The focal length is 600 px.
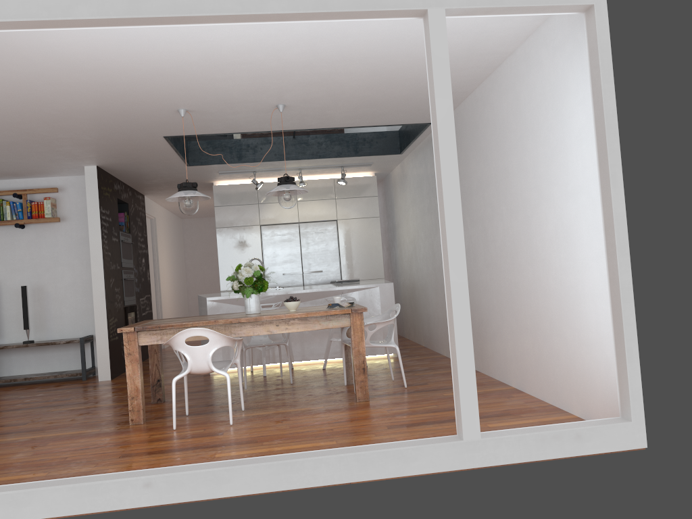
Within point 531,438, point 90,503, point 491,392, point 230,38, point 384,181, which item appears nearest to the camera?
point 90,503

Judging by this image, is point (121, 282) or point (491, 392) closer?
point (491, 392)

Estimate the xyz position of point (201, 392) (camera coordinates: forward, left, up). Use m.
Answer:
(5.65, 1.37, -1.26)

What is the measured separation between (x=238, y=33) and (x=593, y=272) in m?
2.53

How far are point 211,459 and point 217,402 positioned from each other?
5.57 feet

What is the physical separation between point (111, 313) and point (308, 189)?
324cm

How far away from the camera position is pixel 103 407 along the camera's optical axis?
5.29m

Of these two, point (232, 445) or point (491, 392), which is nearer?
point (232, 445)

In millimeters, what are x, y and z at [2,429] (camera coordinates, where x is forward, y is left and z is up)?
(4719, 2706, -1338)

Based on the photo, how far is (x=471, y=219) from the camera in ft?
18.1

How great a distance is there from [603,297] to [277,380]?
11.6 feet

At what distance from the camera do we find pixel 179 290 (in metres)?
12.1

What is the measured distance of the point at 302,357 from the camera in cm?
687

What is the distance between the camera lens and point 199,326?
4607 millimetres

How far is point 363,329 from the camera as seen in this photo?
15.5 ft

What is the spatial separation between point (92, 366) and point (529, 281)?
5.58 m

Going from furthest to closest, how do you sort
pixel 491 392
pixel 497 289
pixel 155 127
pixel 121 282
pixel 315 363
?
pixel 121 282 > pixel 315 363 > pixel 155 127 > pixel 497 289 > pixel 491 392

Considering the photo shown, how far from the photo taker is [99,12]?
9.31ft

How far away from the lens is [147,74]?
4196mm

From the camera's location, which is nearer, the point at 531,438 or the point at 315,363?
the point at 531,438

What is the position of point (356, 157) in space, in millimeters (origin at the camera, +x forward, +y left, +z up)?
(7719, -135, 1319)

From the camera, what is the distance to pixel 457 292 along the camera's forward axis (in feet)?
9.44

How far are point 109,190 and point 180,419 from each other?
397cm
